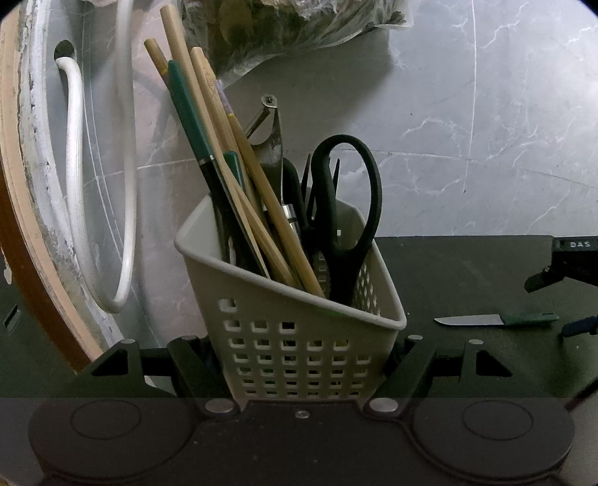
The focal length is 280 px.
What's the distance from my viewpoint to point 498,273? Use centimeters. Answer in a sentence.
The estimated depth of point 498,273 from the camera is 35.3 cm.
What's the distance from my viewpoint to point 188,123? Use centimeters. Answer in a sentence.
The estimated depth of point 188,123 from the camera is 10.3 cm.
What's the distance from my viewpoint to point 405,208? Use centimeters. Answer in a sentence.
The estimated depth of point 405,208 from the camera is 42.6 cm.
